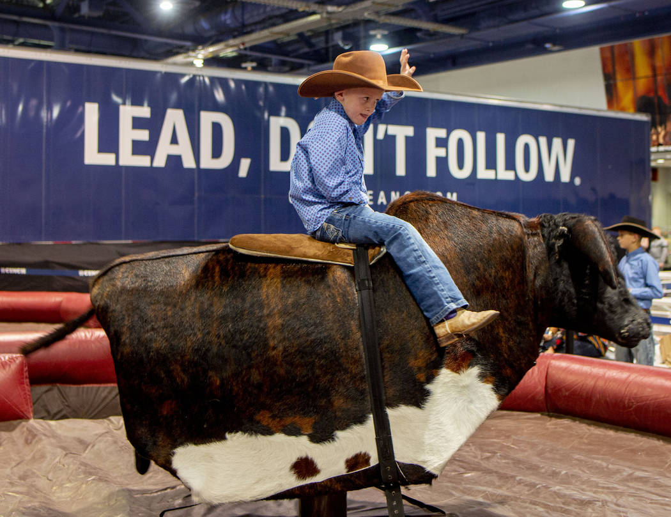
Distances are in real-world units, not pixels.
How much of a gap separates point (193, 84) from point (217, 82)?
0.27m

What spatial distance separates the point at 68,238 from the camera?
638cm

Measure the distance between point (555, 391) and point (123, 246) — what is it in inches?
175

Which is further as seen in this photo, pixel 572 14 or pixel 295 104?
pixel 572 14

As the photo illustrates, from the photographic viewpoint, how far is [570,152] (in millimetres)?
9445

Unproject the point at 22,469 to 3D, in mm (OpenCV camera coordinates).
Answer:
(-1810, 1220, 3637)

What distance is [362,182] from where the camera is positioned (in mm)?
2547

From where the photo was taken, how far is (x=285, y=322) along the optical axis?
2240 mm

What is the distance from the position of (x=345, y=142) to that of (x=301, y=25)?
11.1 metres

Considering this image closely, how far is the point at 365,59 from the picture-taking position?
239cm

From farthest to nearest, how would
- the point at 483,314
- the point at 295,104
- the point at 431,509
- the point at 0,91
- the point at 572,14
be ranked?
the point at 572,14, the point at 295,104, the point at 0,91, the point at 431,509, the point at 483,314

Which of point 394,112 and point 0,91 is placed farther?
point 394,112

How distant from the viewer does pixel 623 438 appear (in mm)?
4086

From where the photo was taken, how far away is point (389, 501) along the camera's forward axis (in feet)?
7.38

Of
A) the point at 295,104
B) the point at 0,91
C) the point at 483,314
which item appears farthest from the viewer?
the point at 295,104

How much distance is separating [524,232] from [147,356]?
150 cm

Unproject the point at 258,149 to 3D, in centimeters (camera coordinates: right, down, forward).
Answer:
(-87, -123, 713)

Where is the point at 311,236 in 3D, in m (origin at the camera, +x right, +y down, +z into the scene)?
(-0.09, -0.08, 2.39)

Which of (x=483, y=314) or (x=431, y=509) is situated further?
(x=431, y=509)

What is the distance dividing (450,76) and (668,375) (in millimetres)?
13542

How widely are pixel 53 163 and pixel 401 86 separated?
15.9 feet

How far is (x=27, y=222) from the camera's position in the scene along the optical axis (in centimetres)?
623

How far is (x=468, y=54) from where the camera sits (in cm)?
1596
